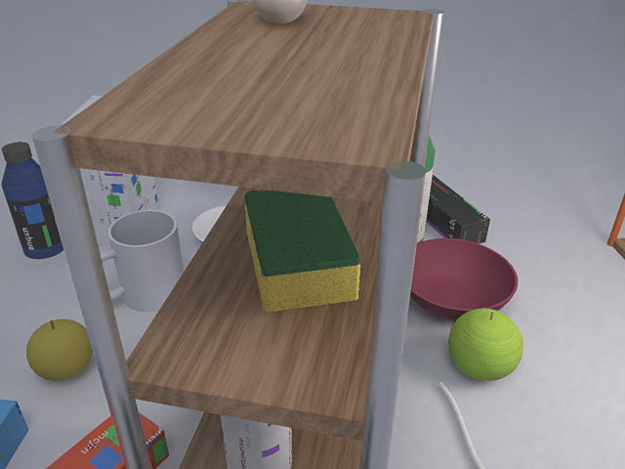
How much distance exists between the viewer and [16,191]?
69.1 centimetres

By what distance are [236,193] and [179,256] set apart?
161mm

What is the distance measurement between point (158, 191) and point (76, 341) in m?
0.370

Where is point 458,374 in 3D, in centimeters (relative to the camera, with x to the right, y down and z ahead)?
(14.7, 14.1, 59.1)

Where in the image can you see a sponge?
[300,250]

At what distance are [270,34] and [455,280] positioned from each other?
417mm

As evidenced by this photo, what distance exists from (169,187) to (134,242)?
22.9 cm

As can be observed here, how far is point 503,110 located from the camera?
3.810 feet

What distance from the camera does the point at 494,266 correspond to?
69.3 centimetres

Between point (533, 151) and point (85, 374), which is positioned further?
point (533, 151)

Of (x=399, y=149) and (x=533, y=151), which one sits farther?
(x=533, y=151)

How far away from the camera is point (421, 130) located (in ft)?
1.643

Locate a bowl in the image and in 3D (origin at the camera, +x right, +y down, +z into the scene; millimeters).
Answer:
[460, 277], at (179, 53, 711)

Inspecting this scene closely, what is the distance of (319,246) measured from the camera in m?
0.403

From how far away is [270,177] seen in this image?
0.254 meters

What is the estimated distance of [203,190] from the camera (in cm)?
89.5

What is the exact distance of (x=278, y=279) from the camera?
1.272ft

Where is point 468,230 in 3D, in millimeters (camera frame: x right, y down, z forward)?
(200, -6, 756)

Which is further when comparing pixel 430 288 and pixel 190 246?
pixel 190 246
